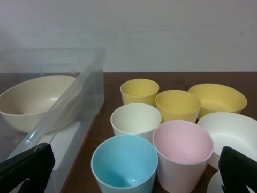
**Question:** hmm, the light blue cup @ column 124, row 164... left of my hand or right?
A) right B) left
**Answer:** B) left

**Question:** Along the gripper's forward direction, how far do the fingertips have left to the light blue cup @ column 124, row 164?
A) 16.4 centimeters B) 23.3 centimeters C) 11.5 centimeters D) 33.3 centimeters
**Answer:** C) 11.5 centimeters

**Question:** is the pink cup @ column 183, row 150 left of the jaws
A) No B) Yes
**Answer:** A) No

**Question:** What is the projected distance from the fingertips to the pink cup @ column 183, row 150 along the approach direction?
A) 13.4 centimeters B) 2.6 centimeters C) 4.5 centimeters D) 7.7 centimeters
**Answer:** A) 13.4 centimeters

